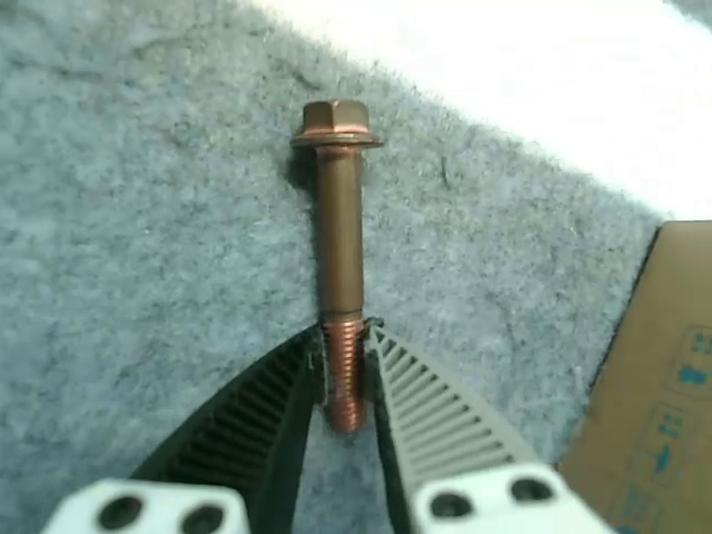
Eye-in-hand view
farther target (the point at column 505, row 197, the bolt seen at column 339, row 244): The point at column 505, row 197.
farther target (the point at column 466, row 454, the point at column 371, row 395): The point at column 371, row 395.
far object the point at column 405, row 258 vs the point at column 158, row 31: The point at column 405, row 258.
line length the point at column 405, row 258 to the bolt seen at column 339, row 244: 2.3 centimeters.
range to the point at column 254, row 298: 11.4 centimeters.
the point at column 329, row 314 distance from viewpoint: 11.5 centimeters.
